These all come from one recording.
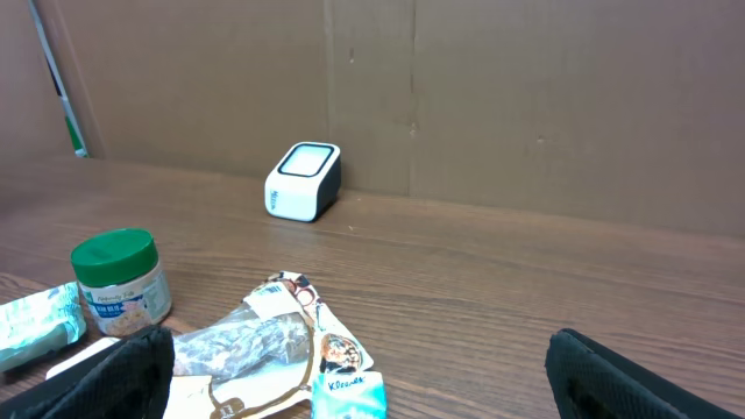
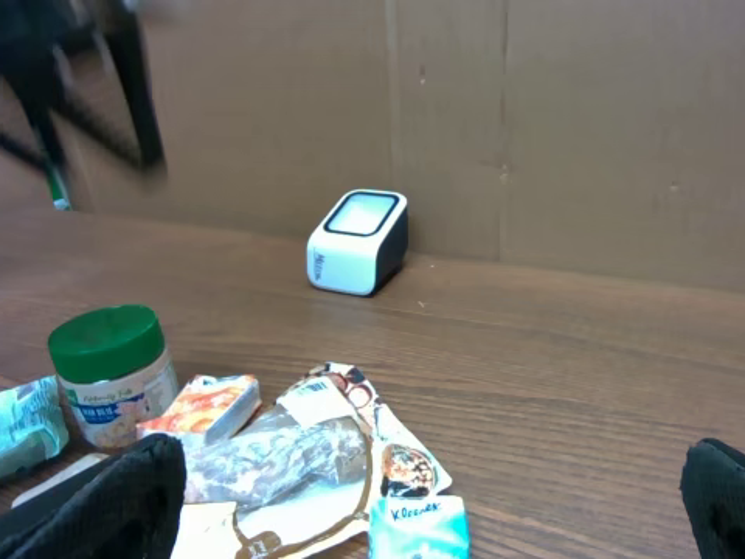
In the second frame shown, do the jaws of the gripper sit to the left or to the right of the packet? right
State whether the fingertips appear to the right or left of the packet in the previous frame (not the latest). right
